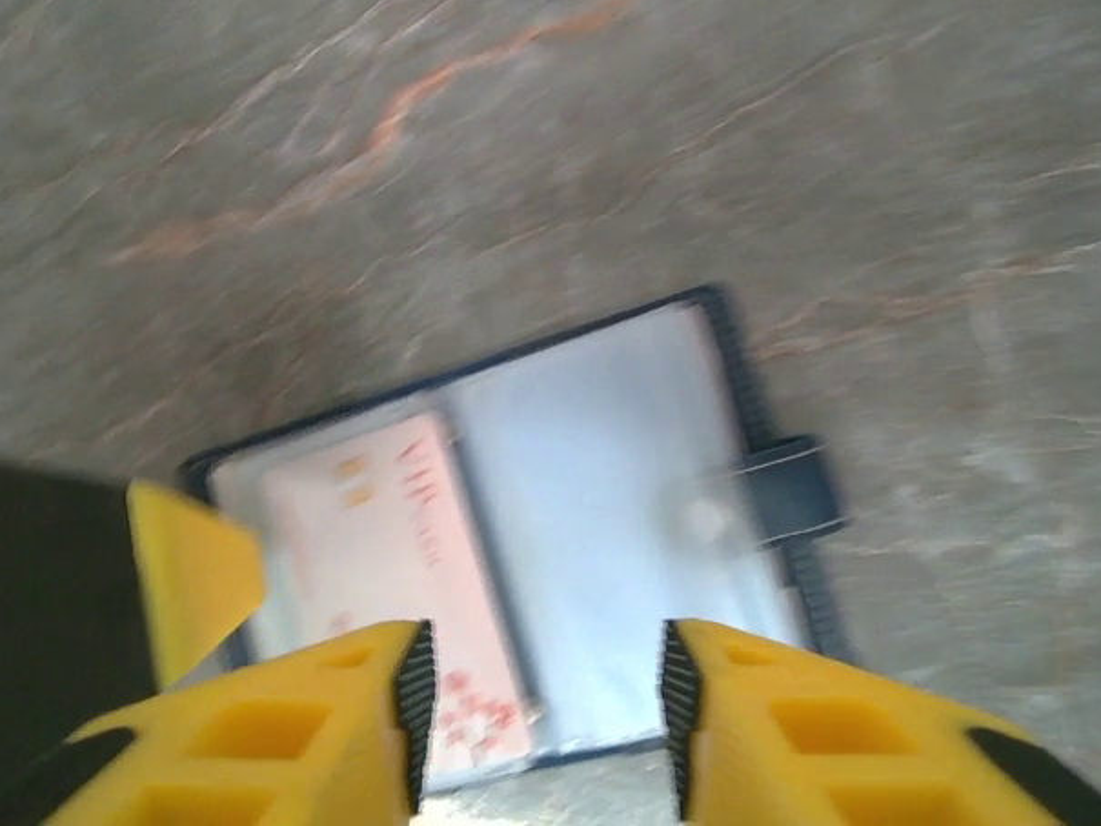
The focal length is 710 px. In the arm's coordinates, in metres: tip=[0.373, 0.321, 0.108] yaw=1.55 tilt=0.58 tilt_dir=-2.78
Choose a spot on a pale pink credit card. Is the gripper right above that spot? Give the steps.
Pale pink credit card: pixel (375, 533)
Spot straight below the gripper: (626, 556)
Offset right in the image ≈ -0.064 m
Offset up in the image ≈ 0.004 m
Image right, in the arm's axes = (cos(yaw), sin(yaw)) = (cos(1.55), sin(1.55)) = (0.021, 1.000)
Image up, in the arm's axes = (-sin(yaw), cos(yaw)) = (-1.000, 0.021)
Move = offset right × image right + offset up × image up = -0.064 × (0.021, 1.000) + 0.004 × (-1.000, 0.021) = (-0.005, -0.064) m
New position = tip + move = (0.373, 0.321) + (-0.005, -0.064) = (0.368, 0.257) m
Distance to move = √((-0.005)² + (-0.064)²) = 0.064 m
Lined up (within 0.02 m)? 0.064 ≥ 0.02, so no
